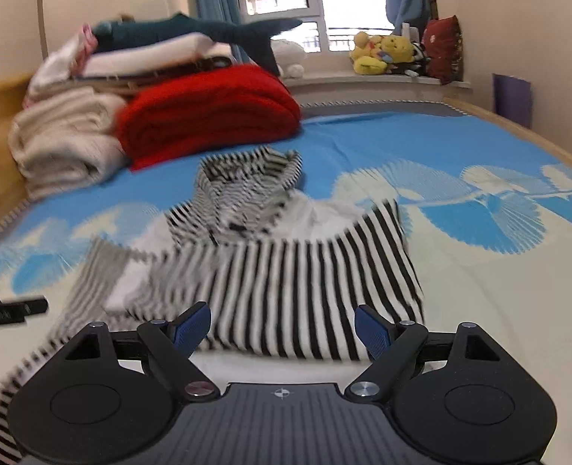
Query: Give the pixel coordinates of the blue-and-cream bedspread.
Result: [473, 253]
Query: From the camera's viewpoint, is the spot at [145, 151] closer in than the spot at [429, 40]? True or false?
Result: true
